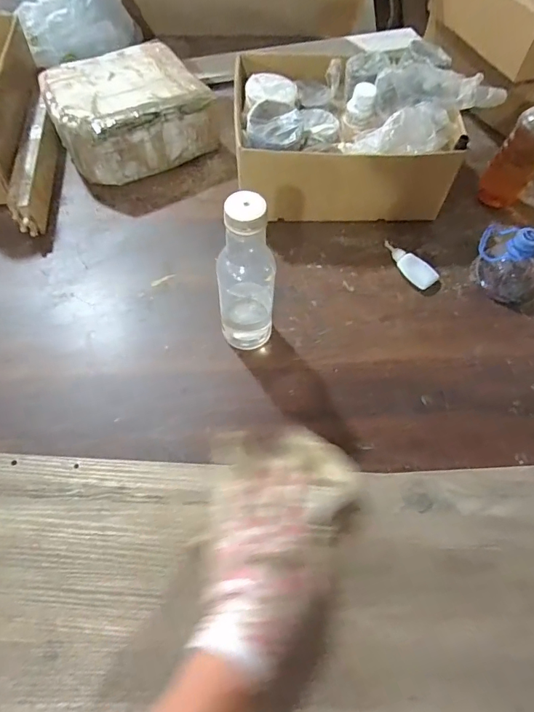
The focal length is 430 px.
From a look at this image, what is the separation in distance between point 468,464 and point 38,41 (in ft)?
3.013

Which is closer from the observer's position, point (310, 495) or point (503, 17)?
point (310, 495)

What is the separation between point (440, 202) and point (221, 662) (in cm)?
63.2

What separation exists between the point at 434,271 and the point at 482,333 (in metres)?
0.110

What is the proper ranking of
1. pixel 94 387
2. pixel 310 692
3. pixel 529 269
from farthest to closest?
pixel 529 269, pixel 94 387, pixel 310 692

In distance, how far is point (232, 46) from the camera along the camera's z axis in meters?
0.899

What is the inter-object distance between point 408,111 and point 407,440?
42.2 centimetres

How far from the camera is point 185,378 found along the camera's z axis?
1.733 ft

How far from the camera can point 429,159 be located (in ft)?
1.935

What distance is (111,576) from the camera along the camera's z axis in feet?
1.251

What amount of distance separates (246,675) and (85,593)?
15.8 cm

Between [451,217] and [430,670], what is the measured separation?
0.596 metres

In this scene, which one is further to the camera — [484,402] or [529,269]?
[529,269]

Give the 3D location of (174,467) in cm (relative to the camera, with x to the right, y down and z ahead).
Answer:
(-9.7, 11.7, 45.0)

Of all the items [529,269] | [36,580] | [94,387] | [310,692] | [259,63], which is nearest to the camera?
[310,692]

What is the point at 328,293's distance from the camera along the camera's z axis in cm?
60.1

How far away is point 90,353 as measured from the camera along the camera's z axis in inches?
21.18

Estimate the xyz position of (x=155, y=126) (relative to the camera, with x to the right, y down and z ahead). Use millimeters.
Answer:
(-165, -338, 632)

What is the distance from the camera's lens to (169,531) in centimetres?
40.1

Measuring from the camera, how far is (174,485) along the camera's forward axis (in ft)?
1.421

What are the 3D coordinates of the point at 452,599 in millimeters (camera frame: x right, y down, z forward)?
(169, 221, 389)

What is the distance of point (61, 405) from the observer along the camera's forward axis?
1.648ft

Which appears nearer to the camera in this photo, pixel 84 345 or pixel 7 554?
pixel 7 554
